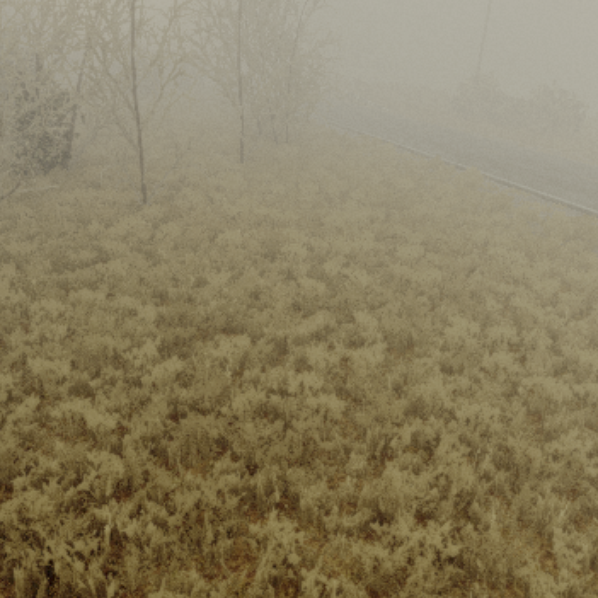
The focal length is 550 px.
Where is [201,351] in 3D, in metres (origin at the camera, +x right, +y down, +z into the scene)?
(-1.42, 0.73, 8.58)

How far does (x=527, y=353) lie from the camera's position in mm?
8961

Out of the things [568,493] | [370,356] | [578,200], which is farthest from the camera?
[578,200]

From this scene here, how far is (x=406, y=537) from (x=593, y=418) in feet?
12.6

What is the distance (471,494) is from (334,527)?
163cm

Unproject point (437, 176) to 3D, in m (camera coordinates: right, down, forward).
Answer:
(5.48, -4.88, 20.64)

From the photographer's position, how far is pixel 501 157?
2399 centimetres

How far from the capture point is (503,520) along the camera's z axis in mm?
6149

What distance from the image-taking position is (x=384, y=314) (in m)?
9.81

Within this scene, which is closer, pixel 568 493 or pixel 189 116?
pixel 568 493

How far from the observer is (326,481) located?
22.3ft

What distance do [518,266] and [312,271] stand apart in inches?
190

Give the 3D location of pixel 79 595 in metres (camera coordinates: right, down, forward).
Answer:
(-1.91, 2.57, 5.53)

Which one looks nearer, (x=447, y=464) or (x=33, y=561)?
(x=33, y=561)

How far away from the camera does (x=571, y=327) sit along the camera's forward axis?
9708 mm

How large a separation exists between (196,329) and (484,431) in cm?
470

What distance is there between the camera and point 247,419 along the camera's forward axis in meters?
6.65

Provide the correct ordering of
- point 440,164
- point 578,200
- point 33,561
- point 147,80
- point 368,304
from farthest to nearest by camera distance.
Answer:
point 147,80 → point 440,164 → point 578,200 → point 368,304 → point 33,561

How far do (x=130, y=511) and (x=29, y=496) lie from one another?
3.15 feet

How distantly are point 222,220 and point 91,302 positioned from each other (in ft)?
17.9

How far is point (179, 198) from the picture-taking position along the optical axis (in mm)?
16031

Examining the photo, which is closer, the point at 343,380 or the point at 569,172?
the point at 343,380

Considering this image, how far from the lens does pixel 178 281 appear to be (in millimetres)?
11251
